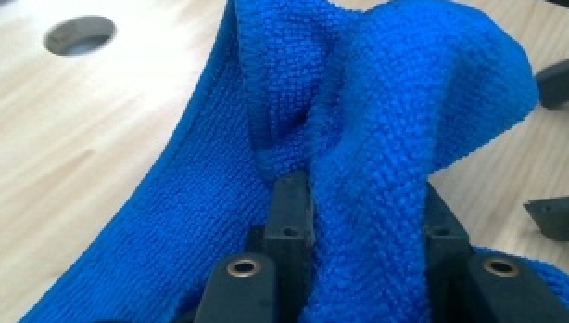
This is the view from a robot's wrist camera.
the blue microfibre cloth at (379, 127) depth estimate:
8.3 cm
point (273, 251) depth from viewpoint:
7.7 cm
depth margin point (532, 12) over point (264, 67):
19.4 cm
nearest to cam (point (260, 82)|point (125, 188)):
Point (260, 82)
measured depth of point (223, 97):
13.8 cm
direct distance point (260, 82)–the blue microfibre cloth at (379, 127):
4.2 cm
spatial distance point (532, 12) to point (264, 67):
29.1 cm
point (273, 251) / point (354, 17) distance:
7.6 cm
